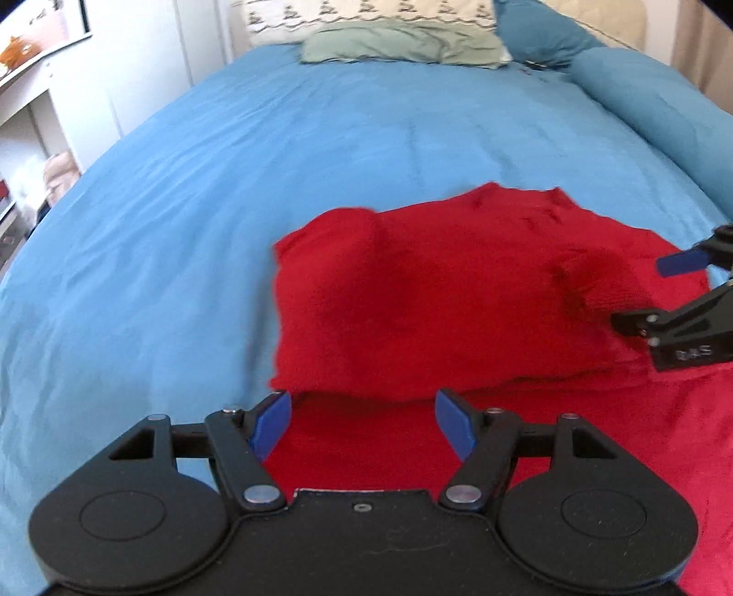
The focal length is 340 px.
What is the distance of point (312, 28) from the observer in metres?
0.967

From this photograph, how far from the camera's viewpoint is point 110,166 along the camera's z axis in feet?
1.341

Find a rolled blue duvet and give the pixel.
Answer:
[664, 106]

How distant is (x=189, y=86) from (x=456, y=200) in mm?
1209

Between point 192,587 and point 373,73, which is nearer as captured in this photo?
point 192,587

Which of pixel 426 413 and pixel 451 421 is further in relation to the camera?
pixel 426 413

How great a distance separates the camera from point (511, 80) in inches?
27.49

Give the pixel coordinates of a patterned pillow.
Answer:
(366, 11)

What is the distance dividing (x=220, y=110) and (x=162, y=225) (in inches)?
15.23

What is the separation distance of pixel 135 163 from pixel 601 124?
89.7 centimetres

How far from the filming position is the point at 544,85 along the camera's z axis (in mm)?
694

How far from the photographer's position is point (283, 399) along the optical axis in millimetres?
126

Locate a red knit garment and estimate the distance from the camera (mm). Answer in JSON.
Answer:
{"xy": [435, 298], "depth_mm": 219}

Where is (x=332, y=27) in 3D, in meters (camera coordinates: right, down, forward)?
(-0.106, -0.927, 0.791)

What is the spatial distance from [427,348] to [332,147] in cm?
31.4

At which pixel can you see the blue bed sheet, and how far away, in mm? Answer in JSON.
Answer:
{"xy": [183, 206], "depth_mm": 323}

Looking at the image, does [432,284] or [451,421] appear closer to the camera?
[451,421]

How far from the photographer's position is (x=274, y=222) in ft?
0.976

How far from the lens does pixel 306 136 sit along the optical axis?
1.379ft

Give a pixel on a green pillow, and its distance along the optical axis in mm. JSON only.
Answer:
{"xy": [403, 44], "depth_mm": 767}

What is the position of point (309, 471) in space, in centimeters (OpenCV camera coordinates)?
(-2.9, 7.8, 16.2)

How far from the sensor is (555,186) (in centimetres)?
32.1
